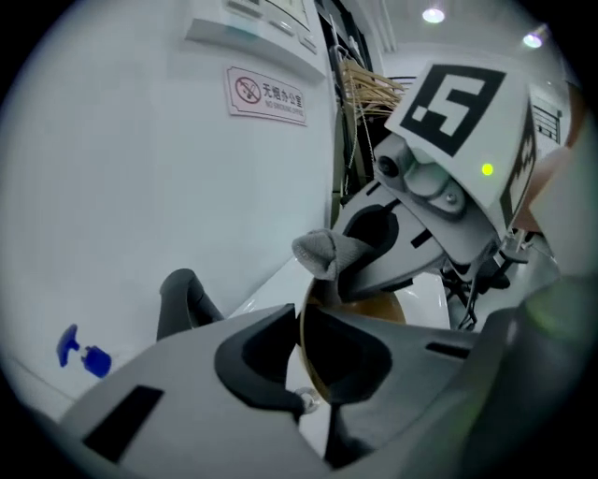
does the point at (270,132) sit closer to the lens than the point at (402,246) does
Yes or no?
No
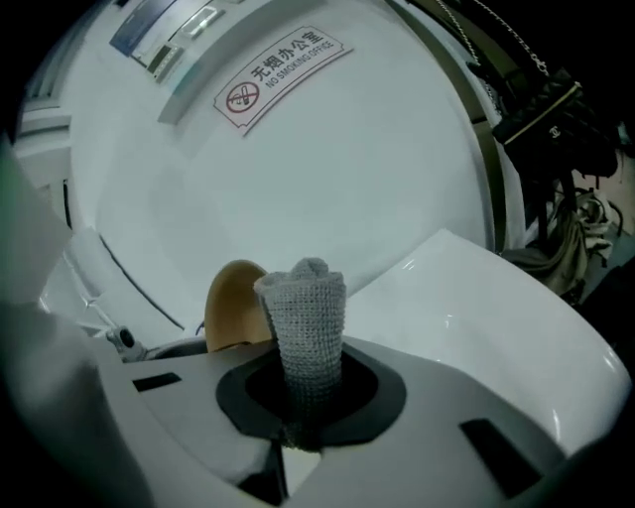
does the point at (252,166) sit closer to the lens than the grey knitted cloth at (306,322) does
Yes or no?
No
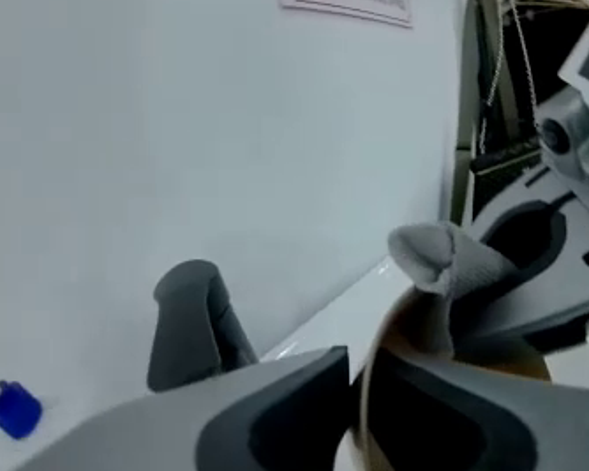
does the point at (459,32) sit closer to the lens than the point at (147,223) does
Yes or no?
No
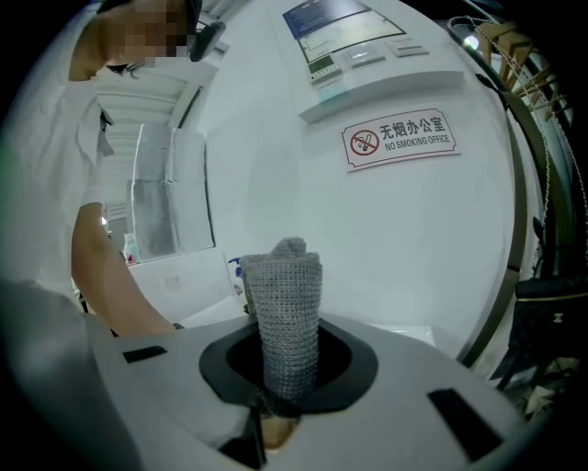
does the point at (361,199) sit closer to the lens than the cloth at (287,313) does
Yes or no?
No
